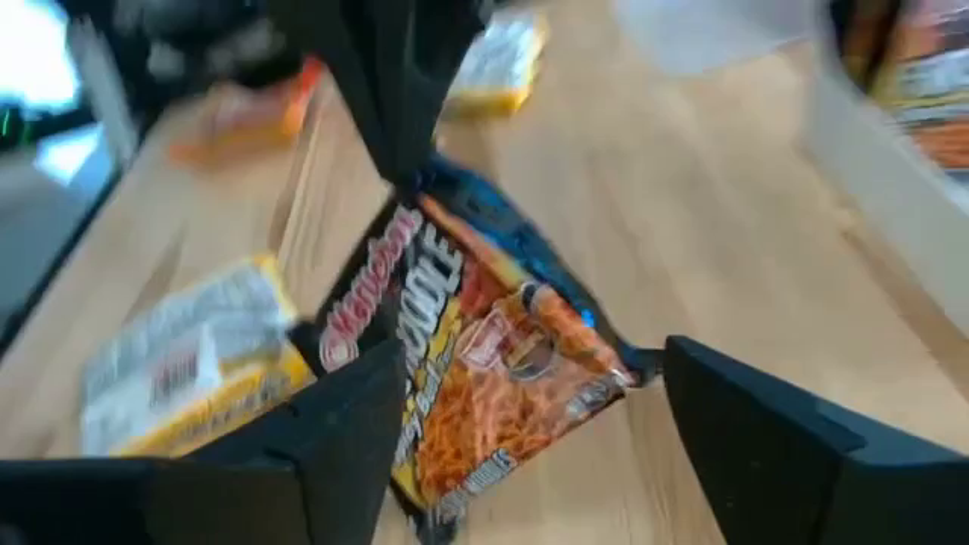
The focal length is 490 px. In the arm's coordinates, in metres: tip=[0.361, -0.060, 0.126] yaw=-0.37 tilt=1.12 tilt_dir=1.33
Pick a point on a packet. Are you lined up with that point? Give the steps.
Packet: pixel (485, 356)
Going straight down, the gripper lands at: (599, 526)
Error right in the picture ≈ -0.027 m
Error up in the picture ≈ 0.038 m
Picture right, in the arm's axes = (cos(yaw), sin(yaw)) = (cos(-0.37), sin(-0.37)) = (0.932, -0.362)
Picture up, in the arm's axes = (-sin(yaw), cos(yaw)) = (0.362, 0.932)
Move = error right · picture right + error up · picture up = -0.027 · (0.932, -0.362) + 0.038 · (0.362, 0.932) = (-0.011, 0.045) m
Target = tip + move = (0.361, -0.060) + (-0.011, 0.045) = (0.350, -0.015) m
Length of the move = √((-0.011)² + 0.045²) = 0.046 m
Lined up (within 0.02 m)? 0.046 ≥ 0.02, so no
